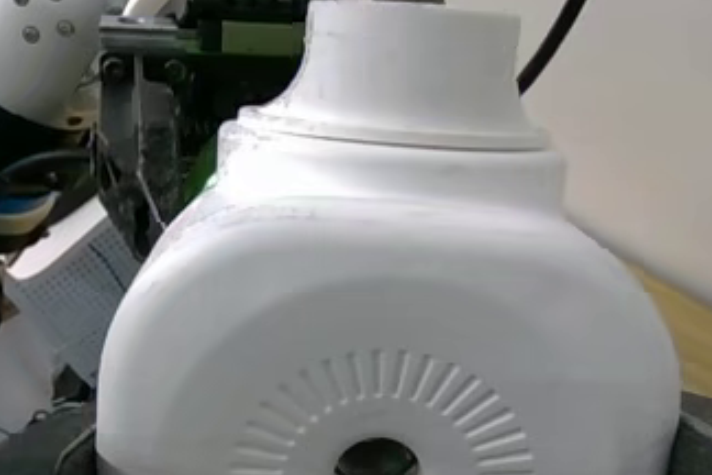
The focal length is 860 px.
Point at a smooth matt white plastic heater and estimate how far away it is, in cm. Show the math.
Position in the image: (387, 410)
Edge pixels: (107, 351), (678, 374)
Span in the image = √((678 - 107)² + (374 - 351)²) = 571 px
Real span ≈ 5.6 cm
Distance from the camera = focal length × real span / span in the image = 860 × 5.6 / 571 = 8.4 cm
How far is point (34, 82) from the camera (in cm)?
29.0
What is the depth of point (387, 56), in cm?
8.1
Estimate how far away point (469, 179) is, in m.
0.081
